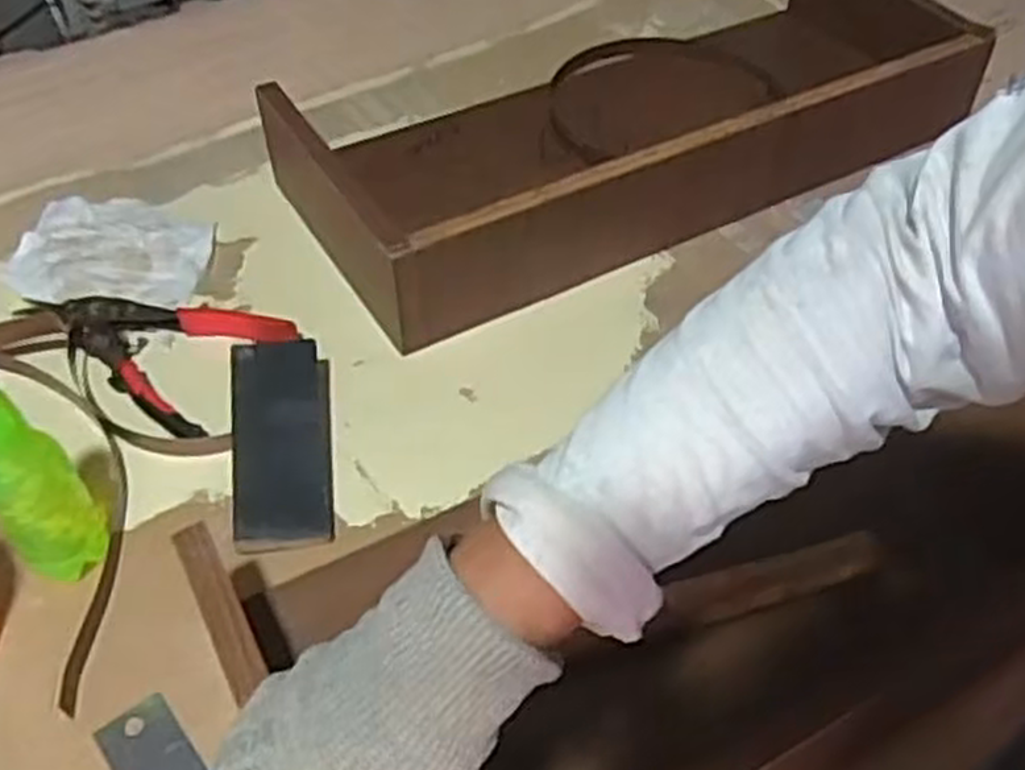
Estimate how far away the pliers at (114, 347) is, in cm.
85.8
